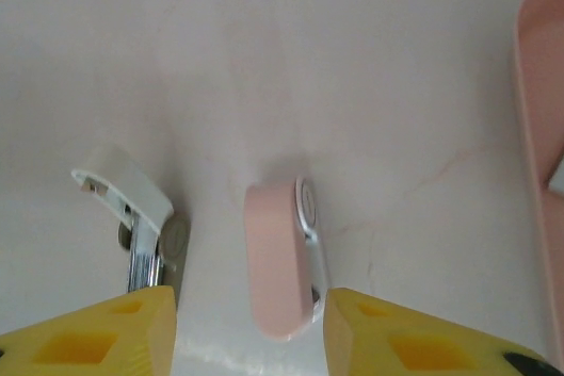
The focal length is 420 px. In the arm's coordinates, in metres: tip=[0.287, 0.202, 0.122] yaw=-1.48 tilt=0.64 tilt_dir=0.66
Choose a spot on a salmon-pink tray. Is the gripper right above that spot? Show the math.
Salmon-pink tray: at (556, 94)
Spot straight below the gripper: (336, 244)
Gap right in the image ~ 0.086 m
Gap up in the image ~ 0.063 m
Image right, in the arm's axes = (cos(yaw), sin(yaw)) = (cos(-1.48), sin(-1.48)) = (0.091, -0.996)
Image up, in the arm's axes = (-sin(yaw), cos(yaw)) = (0.996, 0.091)
Move = gap right * image right + gap up * image up = 0.086 * (0.091, -0.996) + 0.063 * (0.996, 0.091) = (0.071, -0.080) m
New position = tip + move = (0.287, 0.202) + (0.071, -0.080) = (0.358, 0.122) m
Length of the move = sqrt(0.071**2 + (-0.080)**2) = 0.107 m
Lined up (within 0.02 m)? 0.107 >= 0.02, so no
